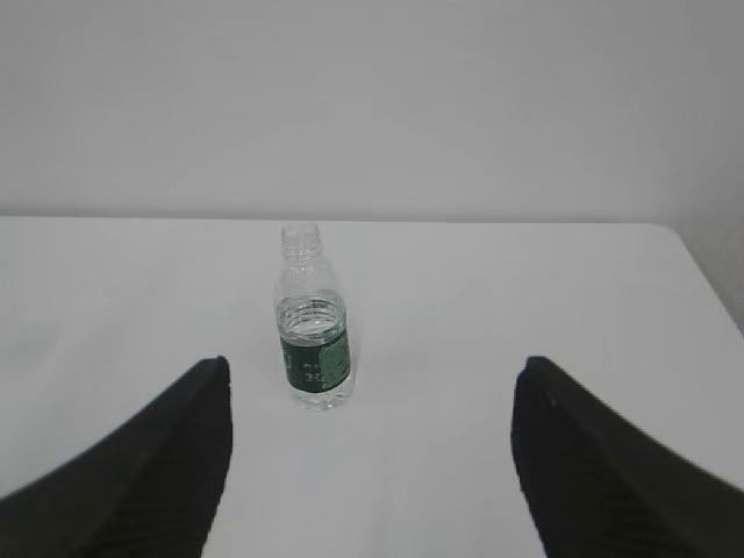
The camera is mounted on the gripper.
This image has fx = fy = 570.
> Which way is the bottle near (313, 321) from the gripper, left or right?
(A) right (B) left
B
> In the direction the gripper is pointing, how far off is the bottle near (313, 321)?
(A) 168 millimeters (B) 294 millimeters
B
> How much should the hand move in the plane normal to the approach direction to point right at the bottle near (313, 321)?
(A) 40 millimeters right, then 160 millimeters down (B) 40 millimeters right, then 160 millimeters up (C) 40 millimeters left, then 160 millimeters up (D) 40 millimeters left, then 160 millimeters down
D
